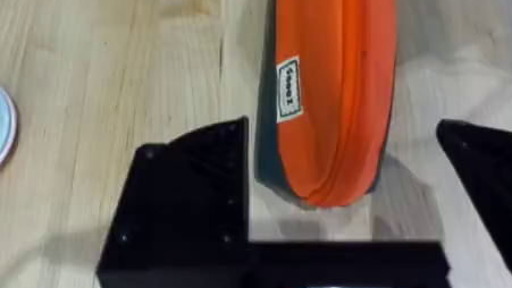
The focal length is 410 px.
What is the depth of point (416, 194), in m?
0.27
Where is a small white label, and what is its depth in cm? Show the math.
Pixel: (291, 109)
Endpoints: (290, 58), (290, 119)
Apparent span = 119 - 58 = 61 px
Real span ≈ 3.6 cm
Depth = focal length · real span / apparent span = 410 · 3.6 / 61 = 24.2 cm
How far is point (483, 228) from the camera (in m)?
0.27
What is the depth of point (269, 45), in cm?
30.6
